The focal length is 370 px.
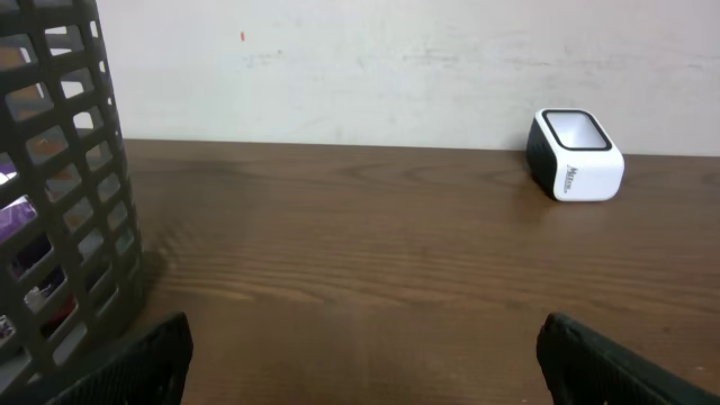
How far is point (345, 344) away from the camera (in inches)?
11.12

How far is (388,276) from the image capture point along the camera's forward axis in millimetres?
349

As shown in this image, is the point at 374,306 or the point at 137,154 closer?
the point at 374,306

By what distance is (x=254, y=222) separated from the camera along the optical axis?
422 millimetres

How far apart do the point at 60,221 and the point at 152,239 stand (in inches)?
7.84

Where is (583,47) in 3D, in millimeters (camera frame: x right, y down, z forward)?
(319, -225, 523)

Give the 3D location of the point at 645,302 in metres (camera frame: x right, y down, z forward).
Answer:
(0.253, 0.089, 0.324)

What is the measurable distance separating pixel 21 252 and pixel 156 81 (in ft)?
1.50

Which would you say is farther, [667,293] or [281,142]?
[281,142]

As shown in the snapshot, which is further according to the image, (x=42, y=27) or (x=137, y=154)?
(x=137, y=154)

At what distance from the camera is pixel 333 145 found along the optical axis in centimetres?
61.2

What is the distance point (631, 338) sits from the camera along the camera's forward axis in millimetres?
291

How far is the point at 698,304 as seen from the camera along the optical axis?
32.2 cm

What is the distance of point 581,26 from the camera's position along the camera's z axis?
1.667 ft

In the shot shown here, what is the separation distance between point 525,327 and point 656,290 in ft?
0.48

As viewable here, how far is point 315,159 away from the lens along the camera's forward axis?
56.6 cm

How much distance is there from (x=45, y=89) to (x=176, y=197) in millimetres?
288

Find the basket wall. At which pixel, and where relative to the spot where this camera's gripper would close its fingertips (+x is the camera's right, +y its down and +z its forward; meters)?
(62,191), offset (-0.172, -0.040, 0.113)
